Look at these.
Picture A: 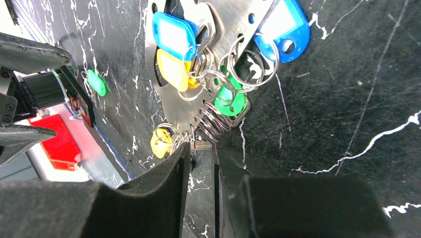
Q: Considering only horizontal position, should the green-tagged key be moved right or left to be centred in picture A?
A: right
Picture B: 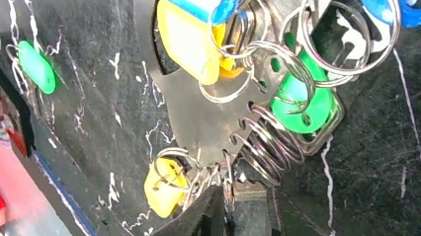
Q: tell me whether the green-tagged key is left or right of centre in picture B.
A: left
